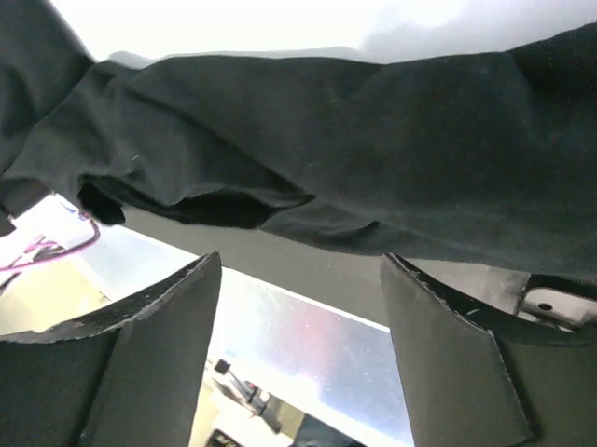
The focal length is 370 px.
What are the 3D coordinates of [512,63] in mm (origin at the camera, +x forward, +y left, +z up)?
(133, -79, 61)

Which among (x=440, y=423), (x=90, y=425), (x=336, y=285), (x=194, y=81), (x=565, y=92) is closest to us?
(x=90, y=425)

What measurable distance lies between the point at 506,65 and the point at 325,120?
0.266 feet

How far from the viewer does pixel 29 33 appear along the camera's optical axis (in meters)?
0.237

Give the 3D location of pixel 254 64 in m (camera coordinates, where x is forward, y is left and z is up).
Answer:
(0.187, 0.025, 0.084)

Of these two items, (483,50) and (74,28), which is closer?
(483,50)

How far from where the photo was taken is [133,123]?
0.741 feet

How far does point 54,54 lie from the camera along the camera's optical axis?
24.8 centimetres

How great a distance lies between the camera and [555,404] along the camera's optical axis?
0.050 meters

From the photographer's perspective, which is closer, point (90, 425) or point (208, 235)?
point (90, 425)

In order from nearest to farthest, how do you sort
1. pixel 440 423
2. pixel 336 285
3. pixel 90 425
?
1. pixel 90 425
2. pixel 440 423
3. pixel 336 285

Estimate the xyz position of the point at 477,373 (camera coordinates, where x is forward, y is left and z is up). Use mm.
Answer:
(70, -34, -29)

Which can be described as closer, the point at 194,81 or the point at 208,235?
the point at 194,81

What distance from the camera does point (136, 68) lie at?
0.238m

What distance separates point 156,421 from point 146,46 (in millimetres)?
219

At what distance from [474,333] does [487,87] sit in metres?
0.111

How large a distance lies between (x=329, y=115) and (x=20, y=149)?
0.254 m

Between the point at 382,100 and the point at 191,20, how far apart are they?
0.113 meters

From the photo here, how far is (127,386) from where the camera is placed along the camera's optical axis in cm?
7.4

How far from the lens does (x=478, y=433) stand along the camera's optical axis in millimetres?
71

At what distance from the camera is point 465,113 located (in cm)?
14.9

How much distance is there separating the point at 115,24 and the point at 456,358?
10.27 inches

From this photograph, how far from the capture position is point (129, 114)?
0.740ft
